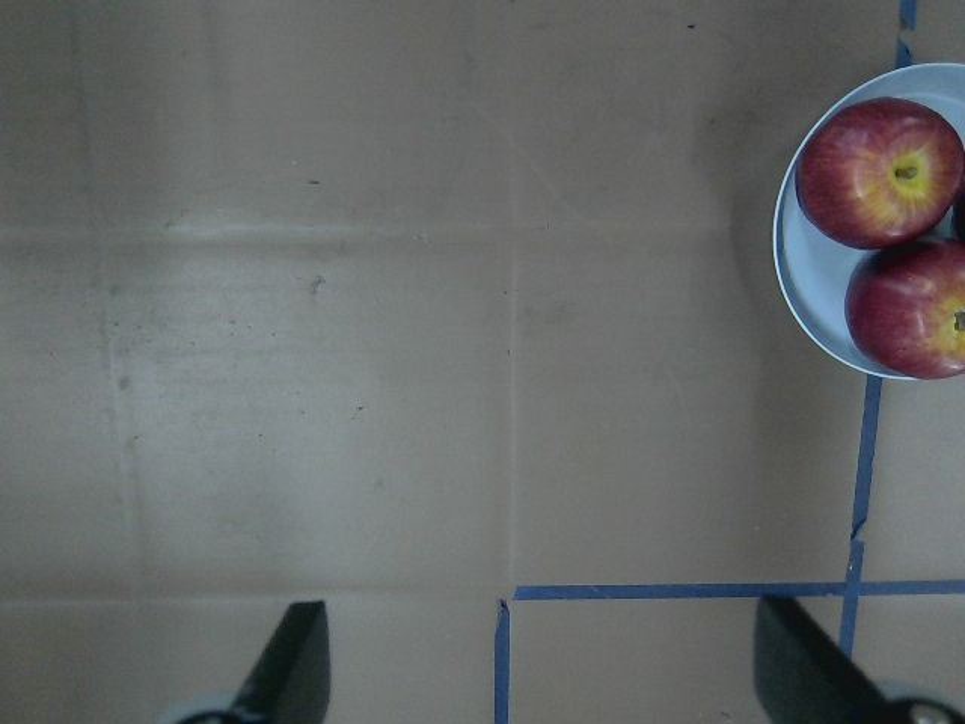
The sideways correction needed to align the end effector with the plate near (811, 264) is 19cm to the right.
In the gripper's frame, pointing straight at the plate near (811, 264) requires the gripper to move up.
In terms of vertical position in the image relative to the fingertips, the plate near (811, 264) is further up.
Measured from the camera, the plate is 43cm away.
